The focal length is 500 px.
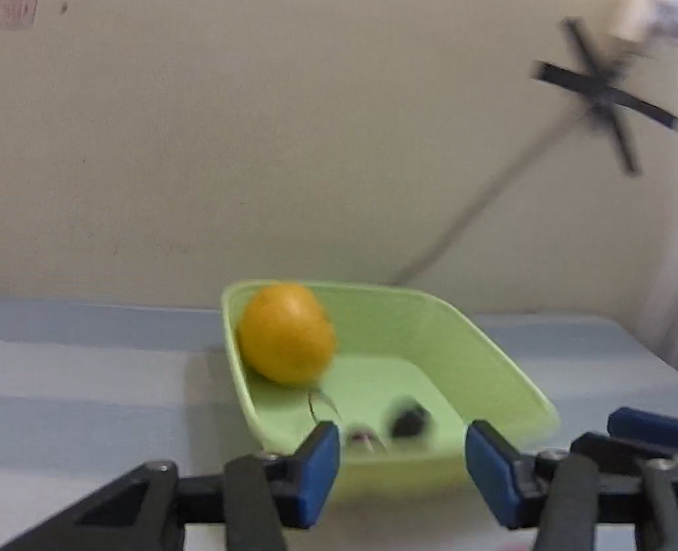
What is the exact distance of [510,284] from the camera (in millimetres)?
498

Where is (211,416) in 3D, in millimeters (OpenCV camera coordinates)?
(-77, 82, 279)

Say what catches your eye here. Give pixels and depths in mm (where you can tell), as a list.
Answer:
- stem (361,436)
- light green basket (508,376): 297 mm
- yellow-orange fruit (285,333): 287 mm

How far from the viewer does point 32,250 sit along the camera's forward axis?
33.2 centimetres

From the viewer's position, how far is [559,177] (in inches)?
17.74

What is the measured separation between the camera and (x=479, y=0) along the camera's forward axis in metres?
0.34

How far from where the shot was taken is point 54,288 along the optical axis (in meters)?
0.35

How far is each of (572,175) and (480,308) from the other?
0.17m

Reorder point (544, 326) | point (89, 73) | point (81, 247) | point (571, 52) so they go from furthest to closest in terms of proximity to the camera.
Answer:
1. point (544, 326)
2. point (571, 52)
3. point (81, 247)
4. point (89, 73)

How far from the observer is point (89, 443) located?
0.23 metres

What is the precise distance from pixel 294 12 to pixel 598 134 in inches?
12.65

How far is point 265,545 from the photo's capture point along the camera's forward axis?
0.07 metres

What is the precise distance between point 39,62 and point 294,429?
0.990 ft

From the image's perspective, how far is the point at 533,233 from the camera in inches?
18.72

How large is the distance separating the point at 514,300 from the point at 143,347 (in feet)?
1.24

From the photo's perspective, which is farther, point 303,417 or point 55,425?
point 303,417

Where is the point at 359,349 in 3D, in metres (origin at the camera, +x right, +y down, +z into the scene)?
(0.016, 0.056, 0.371)

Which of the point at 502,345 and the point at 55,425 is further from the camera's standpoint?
the point at 502,345
